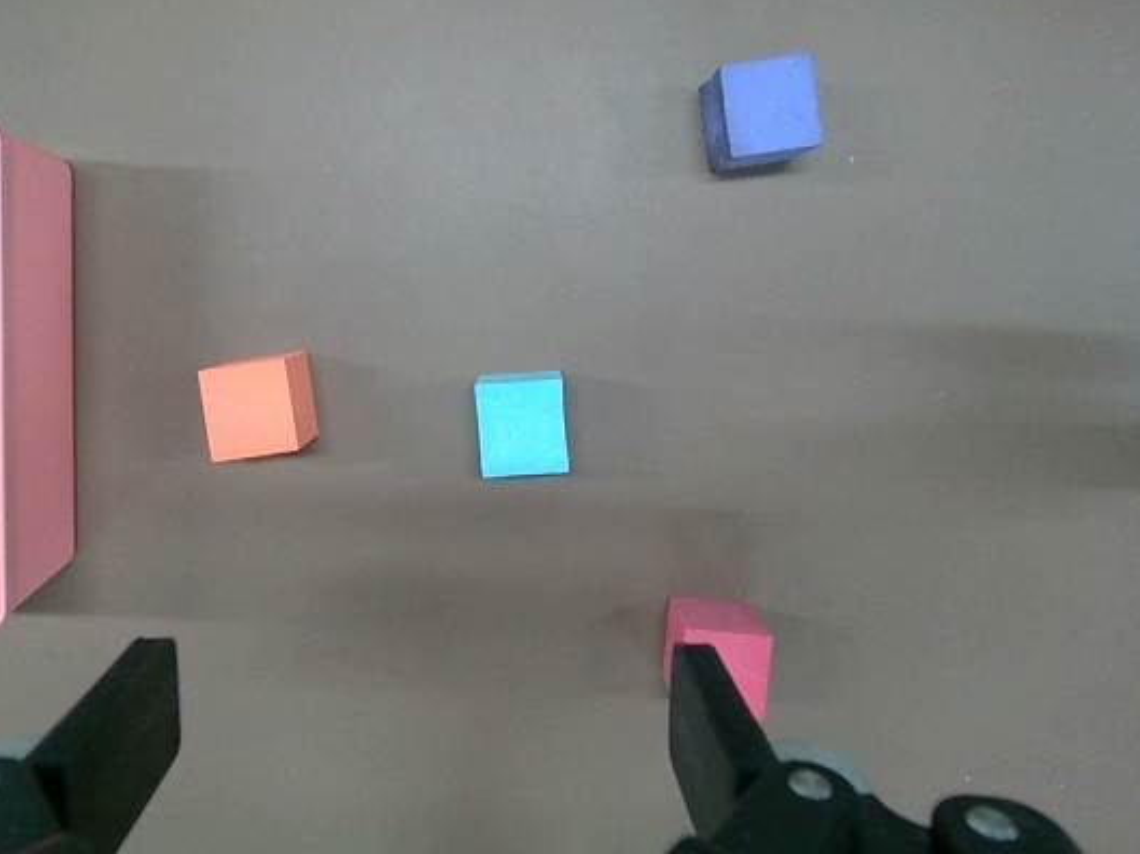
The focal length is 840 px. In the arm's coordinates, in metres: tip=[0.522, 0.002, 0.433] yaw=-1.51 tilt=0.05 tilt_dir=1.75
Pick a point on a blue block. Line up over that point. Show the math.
Blue block: pixel (520, 406)
Where the gripper would land: (496, 385)
Gap right in the image ~ 0.015 m
Gap up in the image ~ -0.014 m
Image right, in the arm's axes = (cos(yaw), sin(yaw)) = (cos(-1.51), sin(-1.51)) = (0.061, -0.998)
Image up, in the arm's axes = (-sin(yaw), cos(yaw)) = (0.998, 0.061)
Move = gap right * image right + gap up * image up = 0.015 * (0.061, -0.998) + (-0.014) * (0.998, 0.061) = (-0.013, -0.016) m
Target = tip + move = (0.522, 0.002) + (-0.013, -0.016) = (0.509, -0.014) m
Distance to move = sqrt((-0.013)**2 + (-0.016)**2) = 0.021 m
Lined up before the move (within 0.02 m)? 0.021 >= 0.02, so no
